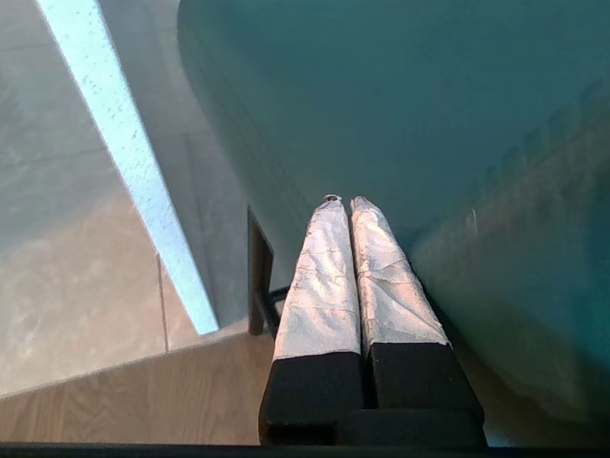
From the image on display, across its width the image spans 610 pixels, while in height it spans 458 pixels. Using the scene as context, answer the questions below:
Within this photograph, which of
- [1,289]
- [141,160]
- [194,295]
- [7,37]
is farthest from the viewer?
[7,37]

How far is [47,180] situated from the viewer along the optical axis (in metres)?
1.05

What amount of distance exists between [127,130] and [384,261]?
387 mm

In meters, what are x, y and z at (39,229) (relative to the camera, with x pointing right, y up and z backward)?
(-0.609, -0.001, -0.953)

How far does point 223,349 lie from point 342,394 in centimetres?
75.3

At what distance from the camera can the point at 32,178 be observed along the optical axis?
105.4 cm

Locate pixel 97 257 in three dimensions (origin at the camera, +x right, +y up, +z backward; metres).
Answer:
(-0.452, -0.062, -0.905)

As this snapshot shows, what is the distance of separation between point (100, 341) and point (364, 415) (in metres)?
0.84

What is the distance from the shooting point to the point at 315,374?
0.07 metres

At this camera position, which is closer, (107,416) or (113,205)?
(107,416)

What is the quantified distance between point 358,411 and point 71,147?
1.27 m

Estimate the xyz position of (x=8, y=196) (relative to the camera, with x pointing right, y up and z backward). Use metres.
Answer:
(-0.724, 0.078, -1.013)

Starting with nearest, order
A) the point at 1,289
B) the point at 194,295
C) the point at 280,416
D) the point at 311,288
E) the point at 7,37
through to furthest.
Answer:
1. the point at 280,416
2. the point at 311,288
3. the point at 194,295
4. the point at 1,289
5. the point at 7,37

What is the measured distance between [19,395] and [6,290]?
239 mm

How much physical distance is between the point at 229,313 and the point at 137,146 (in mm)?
468

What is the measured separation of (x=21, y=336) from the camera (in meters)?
0.79

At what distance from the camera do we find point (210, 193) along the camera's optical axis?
1020mm

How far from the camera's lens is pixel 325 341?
0.08 m

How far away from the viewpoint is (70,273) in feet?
2.88

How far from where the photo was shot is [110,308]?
32.62 inches

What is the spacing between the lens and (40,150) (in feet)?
3.67

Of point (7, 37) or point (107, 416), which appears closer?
point (107, 416)

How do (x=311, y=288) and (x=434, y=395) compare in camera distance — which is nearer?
(x=434, y=395)
